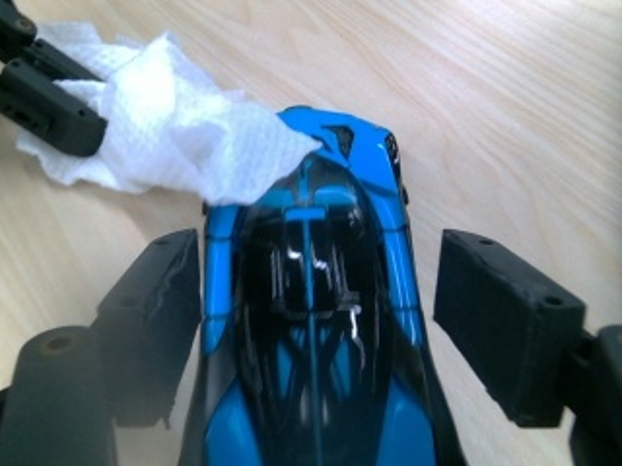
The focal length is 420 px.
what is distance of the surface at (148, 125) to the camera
14.8 centimeters
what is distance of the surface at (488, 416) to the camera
12.7 centimeters
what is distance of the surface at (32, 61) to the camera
15.4 centimeters
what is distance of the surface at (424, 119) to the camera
18.3 centimeters
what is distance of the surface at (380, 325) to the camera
10.9 centimeters
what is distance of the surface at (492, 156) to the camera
17.3 centimeters
